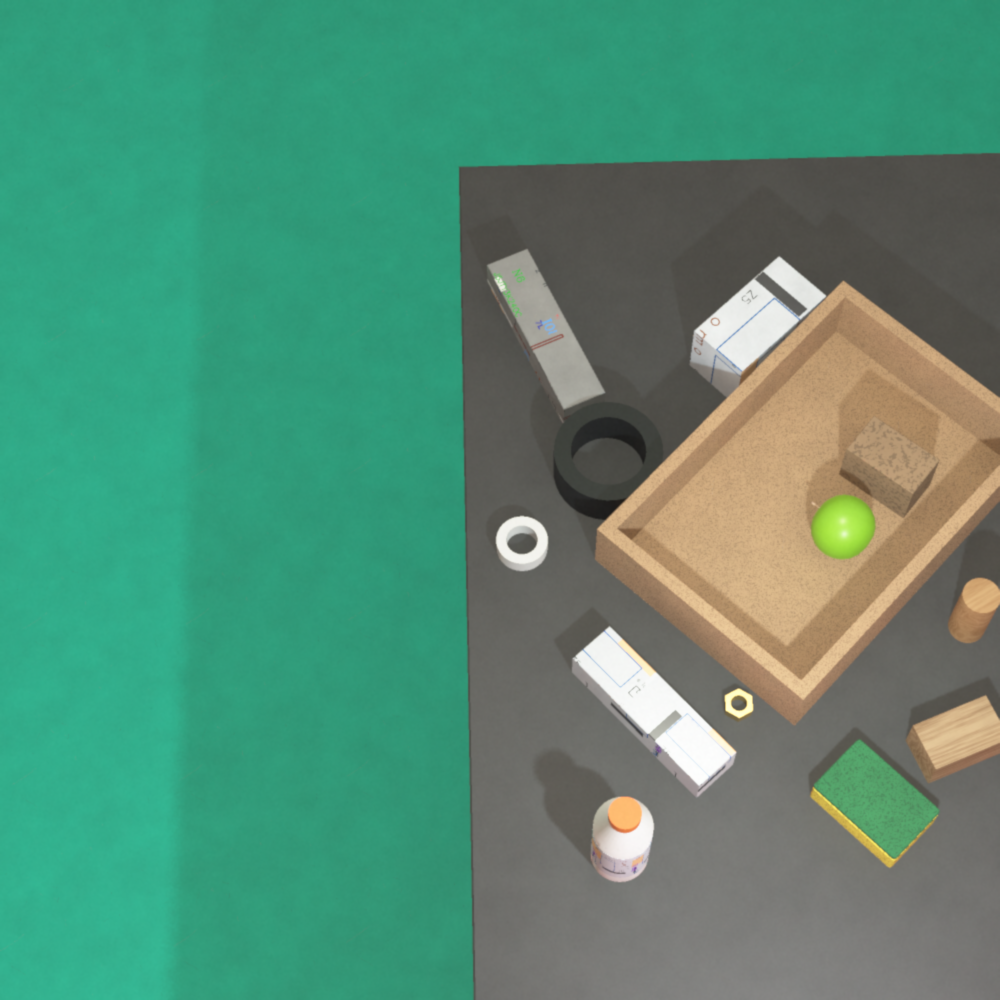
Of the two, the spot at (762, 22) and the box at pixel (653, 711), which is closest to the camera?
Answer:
The box at pixel (653, 711).
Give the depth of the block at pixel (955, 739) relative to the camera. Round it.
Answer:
Around 205 cm.
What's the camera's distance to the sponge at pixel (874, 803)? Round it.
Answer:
Around 204 cm.
